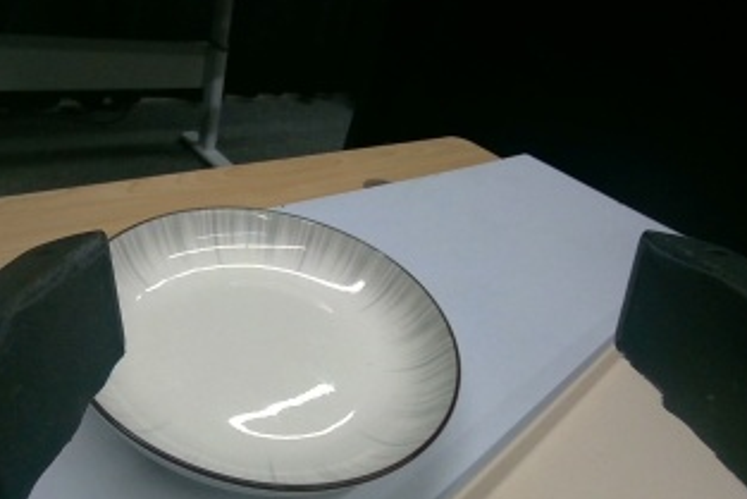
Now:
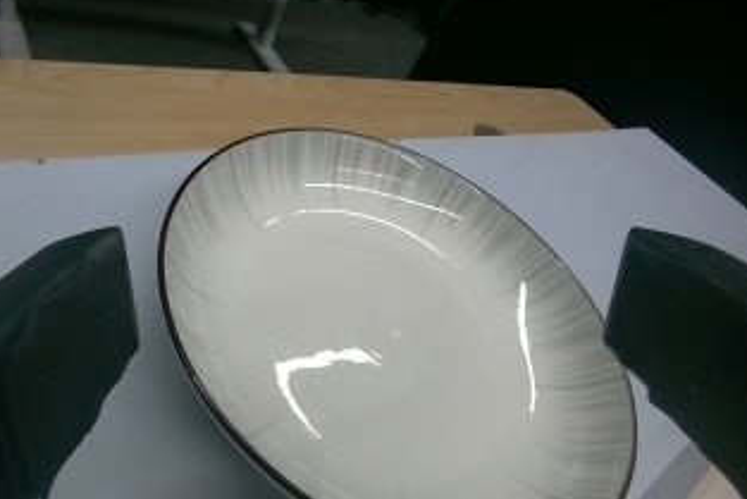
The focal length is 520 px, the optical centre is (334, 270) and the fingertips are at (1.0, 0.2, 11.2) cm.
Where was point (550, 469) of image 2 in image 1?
[397, 426]
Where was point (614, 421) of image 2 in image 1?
[445, 381]
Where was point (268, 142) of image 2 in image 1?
[152, 226]
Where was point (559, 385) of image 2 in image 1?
[410, 366]
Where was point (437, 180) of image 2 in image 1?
[302, 229]
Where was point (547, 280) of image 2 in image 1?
[399, 289]
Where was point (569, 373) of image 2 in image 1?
[417, 356]
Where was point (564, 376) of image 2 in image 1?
[413, 359]
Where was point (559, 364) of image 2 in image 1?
[410, 351]
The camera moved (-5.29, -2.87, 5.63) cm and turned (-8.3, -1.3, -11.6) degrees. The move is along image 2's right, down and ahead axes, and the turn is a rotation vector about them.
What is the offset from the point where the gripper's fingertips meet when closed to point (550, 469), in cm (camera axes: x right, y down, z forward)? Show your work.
In image 1: (397, 426)
Lens distortion: small
With the camera's turn undone = (397, 426) rotated by (8.3, 1.3, 11.6) degrees = (382, 358)
Shift in x = 382 − 550 = -168 px
Pixels from centre = 382 − 334 = 48 px
Depth = (focal length × move right − pixels from centre × move ahead) ÷ shift = (520 × (-5.29) − 48 × 5.63) ÷ (-168) = (-2750.8 − 270.24) ÷ (-168) = -3021.04 ÷ (-168) = 18.0 cm
Right of the camera = (x − centre x) × depth ÷ focal length = (550 − 334) × 18.0 ÷ 520 = 7.5 cm
Down from the camera = (y − centre y) × depth ÷ focal length = (469 − 270) × 18.0 ÷ 520 = 6.9 cm
From the fingertips = (right, down, depth) − fingertips = (7.5, 6.9, 18.0) − (1.0, 0.2, 11.2) = (6.5, 6.7, 6.8) cm
Between the fingers? no
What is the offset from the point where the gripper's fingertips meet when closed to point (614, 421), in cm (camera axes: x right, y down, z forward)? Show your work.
In image 1: (445, 381)
Lens distortion: small
With the camera's turn undone = (445, 381) rotated by (8.3, 1.3, 11.6) degrees = (438, 326)
Shift in x = 438 − 614 = -176 px
Pixels from centre = 438 − 334 = 104 px
Depth = (focal length × move right − pixels from centre × move ahead) ÷ shift = (520 × (-5.29) − 104 × 5.63) ÷ (-176) = (-2750.8 − 585.52) ÷ (-176) = -3336.32 ÷ (-176) = 19.0 cm
Right of the camera = (x − centre x) × depth ÷ focal length = (614 − 334) × 19.0 ÷ 520 = 10.2 cm
Down from the camera = (y − centre y) × depth ÷ focal length = (421 − 270) × 19.0 ÷ 520 = 5.5 cm
From the fingertips = (right, down, depth) − fingertips = (10.2, 5.5, 19.0) − (1.0, 0.2, 11.2) = (9.2, 5.3, 7.8) cm
Between the fingers? no
